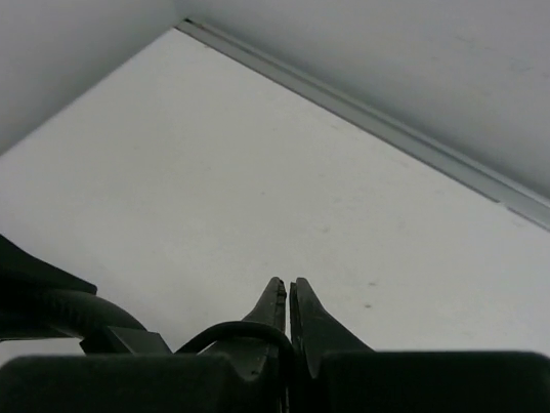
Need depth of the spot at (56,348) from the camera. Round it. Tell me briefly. 46 centimeters.
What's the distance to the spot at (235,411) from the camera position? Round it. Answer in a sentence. The depth is 4 centimeters.
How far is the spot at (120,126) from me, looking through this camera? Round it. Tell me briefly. About 62 centimeters from the camera.
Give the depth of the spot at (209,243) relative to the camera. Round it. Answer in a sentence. It's 51 centimeters away.
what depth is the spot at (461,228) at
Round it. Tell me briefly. Roughly 48 centimeters.
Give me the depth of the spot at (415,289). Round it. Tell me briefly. Somewhere near 44 centimeters.
